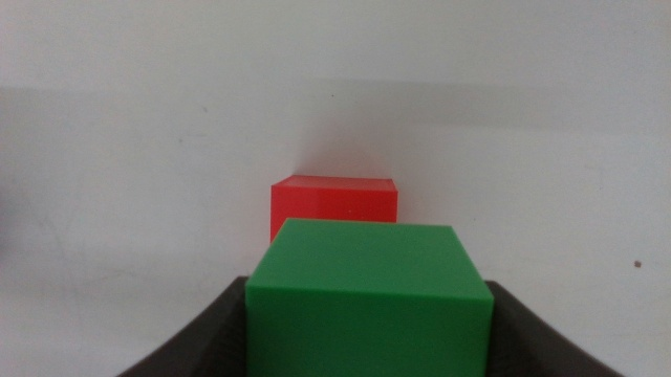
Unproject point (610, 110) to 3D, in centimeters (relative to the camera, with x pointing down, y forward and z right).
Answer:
(-3.6, 22.4, 13.0)

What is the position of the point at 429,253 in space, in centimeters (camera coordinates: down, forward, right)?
(1.9, 13.3, 2.6)

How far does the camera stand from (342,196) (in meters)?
0.186

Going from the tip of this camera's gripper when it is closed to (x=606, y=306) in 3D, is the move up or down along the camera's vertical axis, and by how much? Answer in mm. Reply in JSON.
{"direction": "down", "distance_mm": 27}

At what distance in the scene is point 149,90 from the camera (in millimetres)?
236

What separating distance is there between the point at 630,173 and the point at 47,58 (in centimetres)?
29.0

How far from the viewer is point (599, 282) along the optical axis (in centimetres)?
23.3

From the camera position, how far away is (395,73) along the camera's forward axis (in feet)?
0.749

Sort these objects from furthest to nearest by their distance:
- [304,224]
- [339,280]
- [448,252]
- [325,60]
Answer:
[325,60] → [304,224] → [448,252] → [339,280]

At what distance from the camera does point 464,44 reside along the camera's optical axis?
0.225 meters

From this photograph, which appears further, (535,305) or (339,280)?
(535,305)

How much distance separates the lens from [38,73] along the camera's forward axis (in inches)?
9.43

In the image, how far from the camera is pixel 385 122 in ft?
0.758

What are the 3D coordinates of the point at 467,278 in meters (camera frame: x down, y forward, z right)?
(0.022, 0.116, 0.032)

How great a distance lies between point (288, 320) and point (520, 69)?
0.177 metres

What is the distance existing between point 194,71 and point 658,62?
0.220m

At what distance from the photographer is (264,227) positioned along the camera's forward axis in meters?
0.241

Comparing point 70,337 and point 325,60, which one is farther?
point 70,337

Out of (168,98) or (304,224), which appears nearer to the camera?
(304,224)

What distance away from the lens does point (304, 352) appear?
106 millimetres

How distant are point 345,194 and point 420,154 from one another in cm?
6.3

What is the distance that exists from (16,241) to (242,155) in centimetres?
13.4

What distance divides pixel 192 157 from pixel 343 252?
0.136 m

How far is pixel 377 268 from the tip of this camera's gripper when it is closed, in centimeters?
1.2

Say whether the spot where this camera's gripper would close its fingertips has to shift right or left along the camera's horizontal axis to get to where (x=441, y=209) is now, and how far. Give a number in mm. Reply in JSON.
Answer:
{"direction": "right", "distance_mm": 46}

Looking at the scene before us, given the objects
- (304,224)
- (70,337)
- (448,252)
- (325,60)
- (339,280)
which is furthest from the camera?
(70,337)

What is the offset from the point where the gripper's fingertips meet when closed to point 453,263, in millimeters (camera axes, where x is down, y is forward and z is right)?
(-12, 7, 25)
